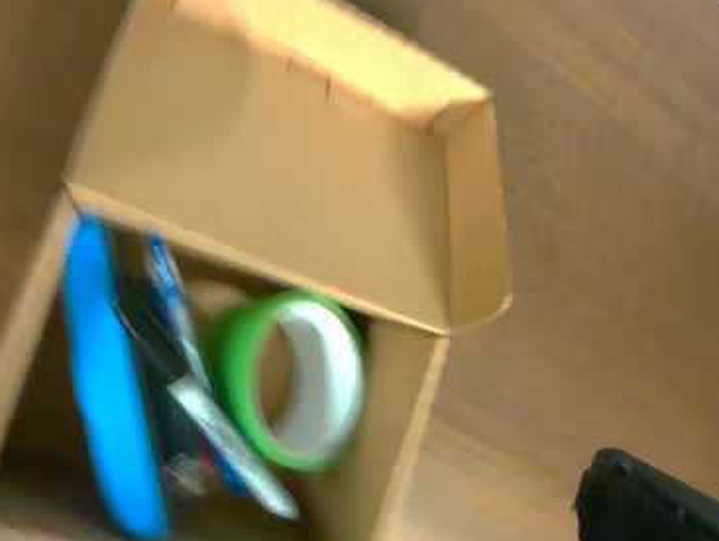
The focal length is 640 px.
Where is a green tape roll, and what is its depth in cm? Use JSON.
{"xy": [305, 437], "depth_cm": 35.2}
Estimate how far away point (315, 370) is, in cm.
37.6
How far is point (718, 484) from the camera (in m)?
0.541
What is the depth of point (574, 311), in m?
0.478
